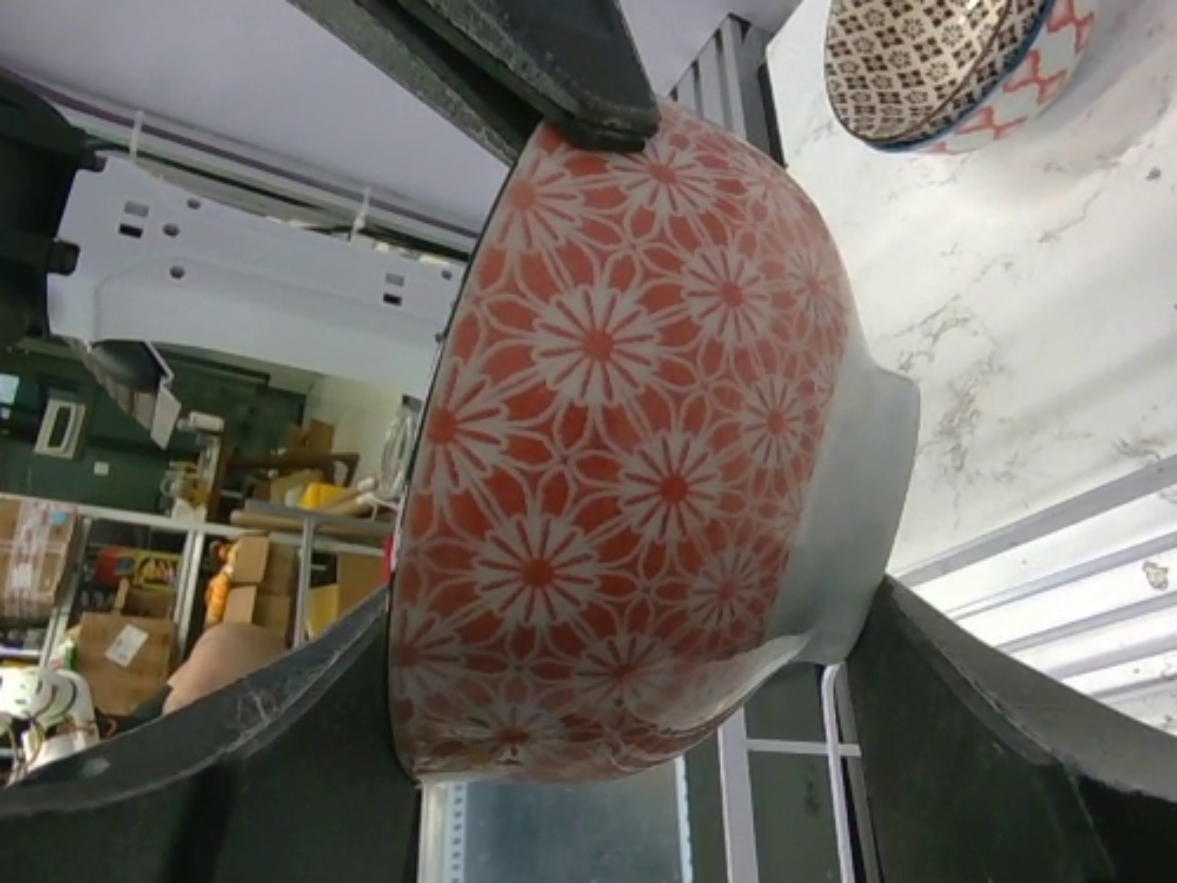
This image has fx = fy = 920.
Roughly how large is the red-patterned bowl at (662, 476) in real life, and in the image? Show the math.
True span ≈ 9.0 cm
Opposite edges: (583, 777), (742, 145)
Span in the image = √((742 − 583)² + (777 − 145)²) = 652 px
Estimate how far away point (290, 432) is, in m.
4.951
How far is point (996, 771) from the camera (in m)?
0.080
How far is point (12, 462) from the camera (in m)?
3.888
